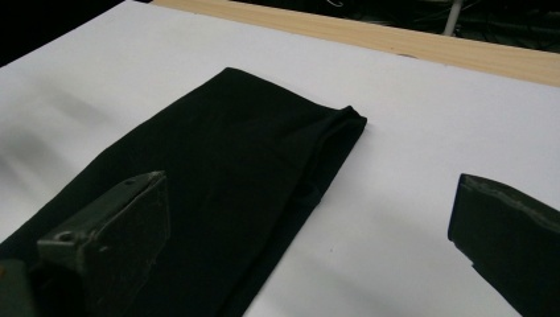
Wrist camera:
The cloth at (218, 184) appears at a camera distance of two hundred thirty-one millimetres.
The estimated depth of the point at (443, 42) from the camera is three hundred seventy millimetres.
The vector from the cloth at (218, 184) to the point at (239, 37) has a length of two hundred sixty-five millimetres.
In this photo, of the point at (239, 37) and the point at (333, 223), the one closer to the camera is the point at (333, 223).
